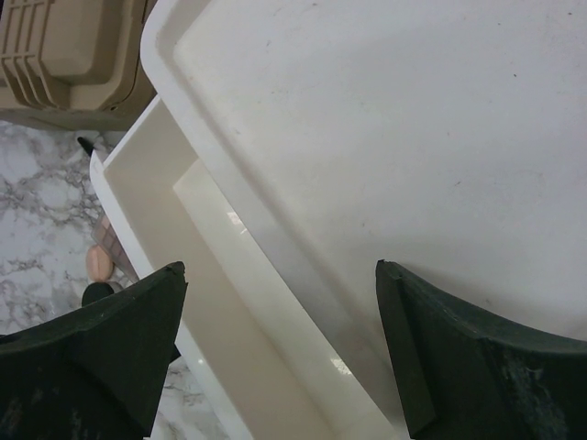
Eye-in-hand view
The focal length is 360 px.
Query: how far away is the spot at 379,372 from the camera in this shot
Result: 0.142 m
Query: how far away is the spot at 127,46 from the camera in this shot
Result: 0.308 m
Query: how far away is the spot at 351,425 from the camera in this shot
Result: 0.225 m
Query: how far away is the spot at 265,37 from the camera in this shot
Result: 0.186 m
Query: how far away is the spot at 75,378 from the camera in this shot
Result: 0.075 m
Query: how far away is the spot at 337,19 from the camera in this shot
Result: 0.170 m
